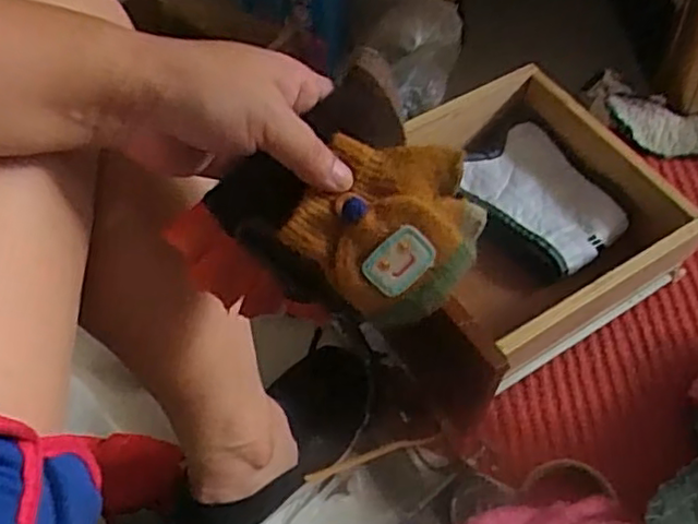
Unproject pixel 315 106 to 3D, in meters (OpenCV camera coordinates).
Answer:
(-0.017, -0.077, 0.353)

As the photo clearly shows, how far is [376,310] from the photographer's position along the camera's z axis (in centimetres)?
35.2

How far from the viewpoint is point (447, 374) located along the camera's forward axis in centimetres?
69.9

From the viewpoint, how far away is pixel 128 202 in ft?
1.213

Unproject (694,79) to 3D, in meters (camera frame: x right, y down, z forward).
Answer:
(0.407, -0.216, 0.834)

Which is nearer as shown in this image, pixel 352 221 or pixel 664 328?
pixel 352 221

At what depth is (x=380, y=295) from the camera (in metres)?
0.347

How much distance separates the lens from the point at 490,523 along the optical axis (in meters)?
0.582

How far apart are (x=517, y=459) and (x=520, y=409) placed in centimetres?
4.6

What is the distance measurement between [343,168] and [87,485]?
202 millimetres

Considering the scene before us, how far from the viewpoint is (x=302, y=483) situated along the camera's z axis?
2.009 ft

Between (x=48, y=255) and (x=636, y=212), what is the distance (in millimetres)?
608

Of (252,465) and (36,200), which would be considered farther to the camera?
(252,465)

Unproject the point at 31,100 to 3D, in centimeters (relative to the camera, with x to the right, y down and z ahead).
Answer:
(-12.9, -6.5, 28.6)

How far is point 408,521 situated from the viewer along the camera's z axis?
24.63 inches

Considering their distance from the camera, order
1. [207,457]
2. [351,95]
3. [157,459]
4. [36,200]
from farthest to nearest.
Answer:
[157,459] > [207,457] > [351,95] > [36,200]

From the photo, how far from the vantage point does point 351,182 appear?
13.70 inches

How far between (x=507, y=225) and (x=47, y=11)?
1.747 ft

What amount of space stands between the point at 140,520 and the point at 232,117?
456 mm

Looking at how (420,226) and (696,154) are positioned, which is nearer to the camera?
(420,226)

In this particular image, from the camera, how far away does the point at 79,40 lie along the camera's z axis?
0.945 feet

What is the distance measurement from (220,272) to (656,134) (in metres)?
0.668

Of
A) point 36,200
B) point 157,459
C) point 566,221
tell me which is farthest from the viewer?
point 566,221
